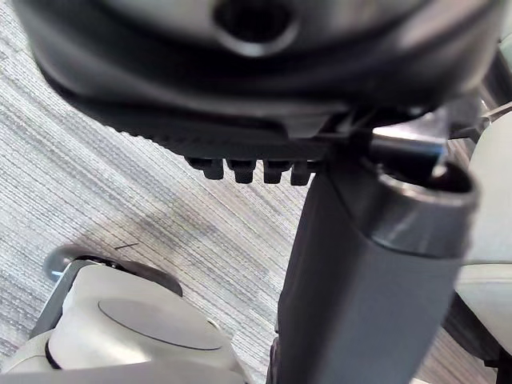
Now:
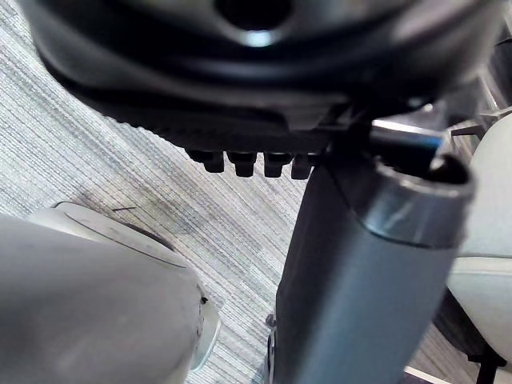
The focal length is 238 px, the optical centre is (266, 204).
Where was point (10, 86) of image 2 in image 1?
[4, 130]
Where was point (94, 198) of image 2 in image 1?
[95, 238]
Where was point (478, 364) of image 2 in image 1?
[495, 369]
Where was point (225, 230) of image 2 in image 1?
[230, 257]
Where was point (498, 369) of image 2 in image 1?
out of view
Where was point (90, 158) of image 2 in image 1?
[90, 197]
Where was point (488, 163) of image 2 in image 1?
[487, 168]
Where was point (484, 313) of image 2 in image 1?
[498, 320]
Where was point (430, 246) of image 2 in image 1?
on the gripper
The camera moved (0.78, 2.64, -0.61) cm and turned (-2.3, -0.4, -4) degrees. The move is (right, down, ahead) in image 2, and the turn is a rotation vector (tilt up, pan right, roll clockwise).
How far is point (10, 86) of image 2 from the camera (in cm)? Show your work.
Match in image 1: (4, 130)
Lens distortion: too large to triangulate
Depth by eye ≈ 32.0 cm
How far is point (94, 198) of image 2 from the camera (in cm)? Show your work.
Match in image 1: (95, 238)
Lens distortion: small
Corrected for the turn = (95, 238) rotated by (2.3, 0.4, 4) degrees = (97, 216)
Shift in y = 216 - 198 = 18 px
Pixels from centre = 216 - 204 = 12 px
Depth = (focal length · move down - pixels from centre · move ahead) / shift = (238 · 2.64 - 12 · (-0.61)) / 18 = (628.32 - (-7.32)) / 18 = 635.64 / 18 = 35.3 cm
